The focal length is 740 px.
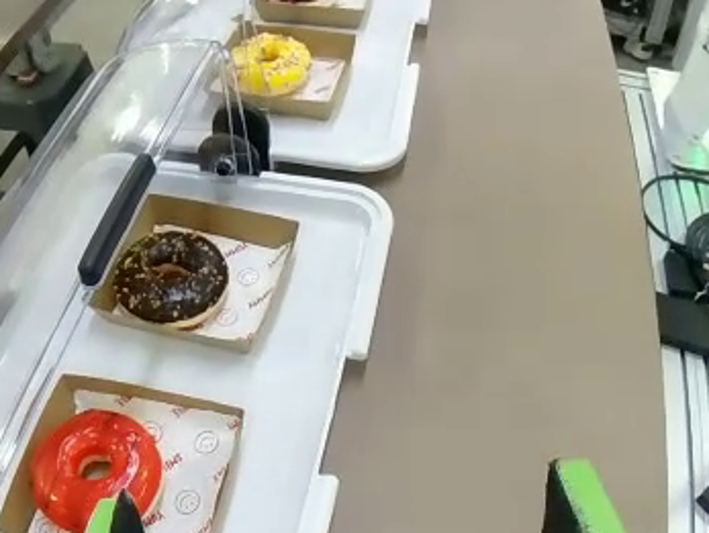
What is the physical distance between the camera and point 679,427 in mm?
707

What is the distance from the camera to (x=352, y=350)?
0.535 m

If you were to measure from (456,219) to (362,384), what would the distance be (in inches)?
7.69

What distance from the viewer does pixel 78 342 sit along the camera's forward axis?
53.3cm

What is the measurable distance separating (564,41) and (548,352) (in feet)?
1.533

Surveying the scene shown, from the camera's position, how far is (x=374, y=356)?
1.850ft

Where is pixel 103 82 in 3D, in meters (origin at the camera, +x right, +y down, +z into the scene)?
(-0.177, -0.132, 0.496)

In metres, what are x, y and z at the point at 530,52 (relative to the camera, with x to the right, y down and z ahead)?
(0.214, -0.256, 0.852)

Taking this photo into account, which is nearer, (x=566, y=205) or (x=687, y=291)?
(x=566, y=205)

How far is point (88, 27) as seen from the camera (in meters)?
2.346

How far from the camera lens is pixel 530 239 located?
2.139 feet

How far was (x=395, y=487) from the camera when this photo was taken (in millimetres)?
495

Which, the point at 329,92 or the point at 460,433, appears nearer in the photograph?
the point at 460,433

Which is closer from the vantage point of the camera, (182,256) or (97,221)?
(97,221)

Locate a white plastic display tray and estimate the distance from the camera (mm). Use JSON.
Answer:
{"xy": [332, 307], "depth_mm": 577}

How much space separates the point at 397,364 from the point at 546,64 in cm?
46.2

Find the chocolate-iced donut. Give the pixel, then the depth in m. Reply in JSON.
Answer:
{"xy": [168, 272], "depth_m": 0.560}

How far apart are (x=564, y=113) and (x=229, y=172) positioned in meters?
0.378

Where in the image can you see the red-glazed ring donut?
(99,466)

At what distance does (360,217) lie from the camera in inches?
24.95
